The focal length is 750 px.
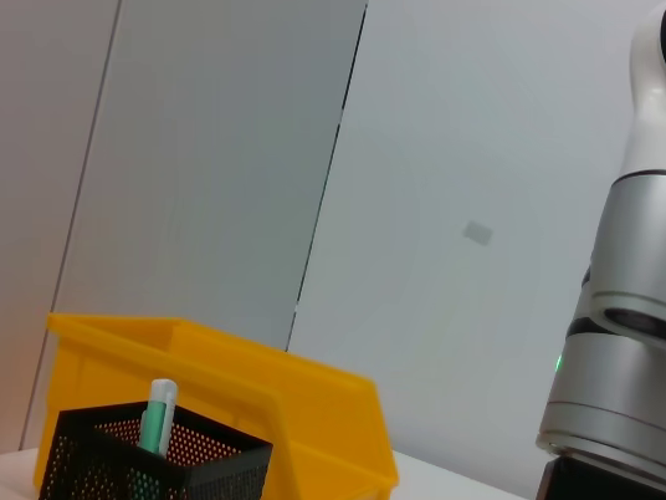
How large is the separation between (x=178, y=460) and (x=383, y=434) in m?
0.196

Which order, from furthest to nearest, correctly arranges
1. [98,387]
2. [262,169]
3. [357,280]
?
[357,280]
[262,169]
[98,387]

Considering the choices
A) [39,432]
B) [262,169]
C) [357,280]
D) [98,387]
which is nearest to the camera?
[98,387]

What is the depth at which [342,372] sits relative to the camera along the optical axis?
55.4cm

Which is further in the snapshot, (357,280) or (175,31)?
(357,280)

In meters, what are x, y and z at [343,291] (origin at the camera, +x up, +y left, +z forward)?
(-0.052, -0.013, 0.948)

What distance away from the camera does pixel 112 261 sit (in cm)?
62.7

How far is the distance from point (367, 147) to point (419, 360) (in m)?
0.271

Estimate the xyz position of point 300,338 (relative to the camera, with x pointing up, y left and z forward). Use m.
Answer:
(-0.113, 0.042, 0.959)

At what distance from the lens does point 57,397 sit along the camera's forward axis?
491mm

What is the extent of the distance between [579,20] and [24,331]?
680 mm

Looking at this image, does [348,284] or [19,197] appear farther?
[348,284]

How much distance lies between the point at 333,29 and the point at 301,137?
135mm

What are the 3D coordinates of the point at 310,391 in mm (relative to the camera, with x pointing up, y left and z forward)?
(-104, 17, 554)

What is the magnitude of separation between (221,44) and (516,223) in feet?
1.296

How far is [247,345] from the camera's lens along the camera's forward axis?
585 mm

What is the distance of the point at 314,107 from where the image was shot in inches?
35.23

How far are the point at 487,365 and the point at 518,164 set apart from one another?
23.4 centimetres

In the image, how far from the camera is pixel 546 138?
0.880 metres

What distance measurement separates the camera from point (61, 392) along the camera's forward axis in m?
0.490

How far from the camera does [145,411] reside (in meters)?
0.368

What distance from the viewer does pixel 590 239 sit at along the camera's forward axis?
0.855 m
